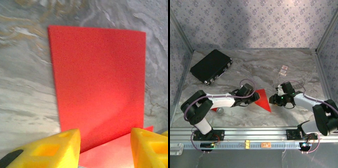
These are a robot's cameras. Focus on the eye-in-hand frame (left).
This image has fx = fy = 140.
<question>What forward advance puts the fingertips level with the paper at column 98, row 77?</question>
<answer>roughly 39 millimetres</answer>
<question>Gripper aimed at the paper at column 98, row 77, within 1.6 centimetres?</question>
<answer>nope</answer>
